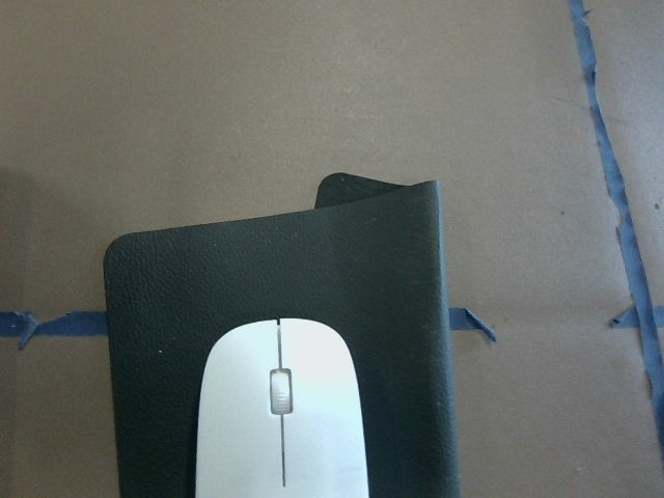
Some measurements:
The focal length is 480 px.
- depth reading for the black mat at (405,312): 199 mm
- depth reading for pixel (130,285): 195 mm
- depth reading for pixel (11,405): 178 mm
